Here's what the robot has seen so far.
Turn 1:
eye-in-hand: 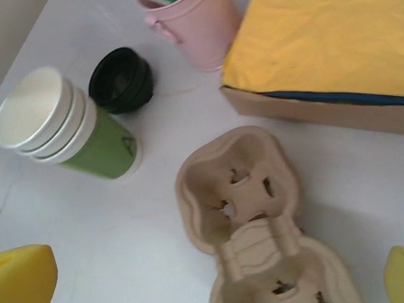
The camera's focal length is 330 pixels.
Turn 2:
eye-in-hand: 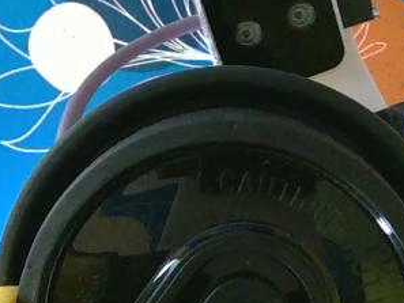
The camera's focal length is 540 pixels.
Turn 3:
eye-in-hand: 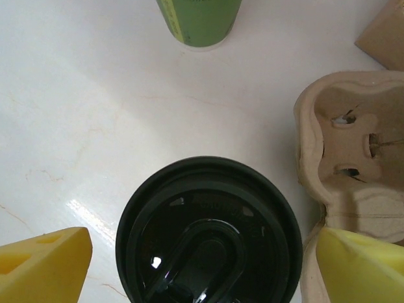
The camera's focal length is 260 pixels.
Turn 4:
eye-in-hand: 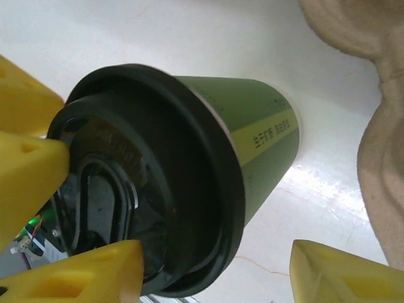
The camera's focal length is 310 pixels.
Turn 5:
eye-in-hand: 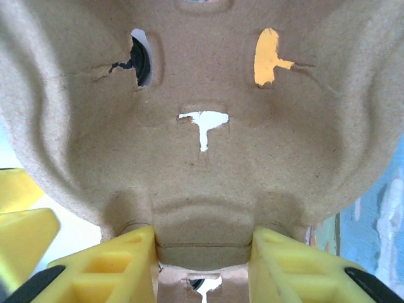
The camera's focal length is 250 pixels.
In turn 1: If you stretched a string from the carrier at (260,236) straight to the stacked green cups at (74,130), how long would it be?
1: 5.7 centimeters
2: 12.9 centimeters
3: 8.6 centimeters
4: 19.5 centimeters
4
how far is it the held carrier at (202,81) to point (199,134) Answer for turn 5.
2.0 centimeters
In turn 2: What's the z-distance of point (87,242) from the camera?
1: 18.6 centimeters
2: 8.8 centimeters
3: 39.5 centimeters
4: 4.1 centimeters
2
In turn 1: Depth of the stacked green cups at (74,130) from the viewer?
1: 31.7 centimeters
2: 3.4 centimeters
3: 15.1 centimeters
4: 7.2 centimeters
1
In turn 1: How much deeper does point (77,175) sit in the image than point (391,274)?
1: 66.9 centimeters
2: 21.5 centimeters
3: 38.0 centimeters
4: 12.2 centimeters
3
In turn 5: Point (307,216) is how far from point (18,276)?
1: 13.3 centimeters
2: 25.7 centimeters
1
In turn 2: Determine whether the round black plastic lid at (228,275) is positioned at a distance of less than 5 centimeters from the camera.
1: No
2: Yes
1
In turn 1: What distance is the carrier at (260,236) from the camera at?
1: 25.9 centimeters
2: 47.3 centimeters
1
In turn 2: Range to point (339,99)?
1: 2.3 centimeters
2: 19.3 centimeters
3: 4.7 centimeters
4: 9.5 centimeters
4
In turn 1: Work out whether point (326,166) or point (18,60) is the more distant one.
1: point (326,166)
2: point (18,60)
2
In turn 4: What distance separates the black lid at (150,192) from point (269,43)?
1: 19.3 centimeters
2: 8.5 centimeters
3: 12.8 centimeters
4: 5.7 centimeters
3
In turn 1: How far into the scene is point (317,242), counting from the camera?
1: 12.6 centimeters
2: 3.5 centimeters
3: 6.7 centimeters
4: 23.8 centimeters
4
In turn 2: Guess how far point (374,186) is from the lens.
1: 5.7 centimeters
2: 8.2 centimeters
2
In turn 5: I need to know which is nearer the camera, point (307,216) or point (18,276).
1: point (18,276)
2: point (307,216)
2
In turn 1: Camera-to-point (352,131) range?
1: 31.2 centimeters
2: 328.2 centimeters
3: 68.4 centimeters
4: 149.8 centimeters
1
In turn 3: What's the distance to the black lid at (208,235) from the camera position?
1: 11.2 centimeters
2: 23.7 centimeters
1
